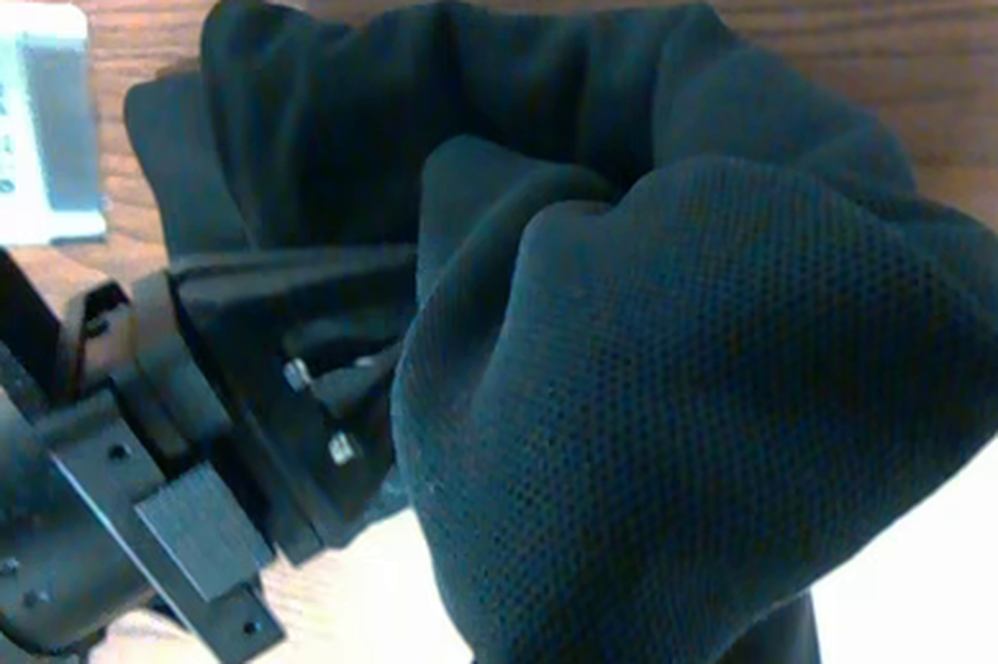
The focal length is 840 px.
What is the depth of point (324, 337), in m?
0.187
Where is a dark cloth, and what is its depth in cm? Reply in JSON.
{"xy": [724, 349], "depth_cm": 8.6}
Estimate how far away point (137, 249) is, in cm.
35.5
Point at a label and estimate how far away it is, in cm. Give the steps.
Pixel: (6, 47)
Endpoints: (1, 1), (23, 244)
Size in the image = √((23 - 1)² + (244 - 1)²) = 244 px
Actual size ≈ 4.1 cm
Distance = focal length · actual size / size in the image = 840 · 4.1 / 244 = 14.1 cm
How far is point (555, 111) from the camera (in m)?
0.229
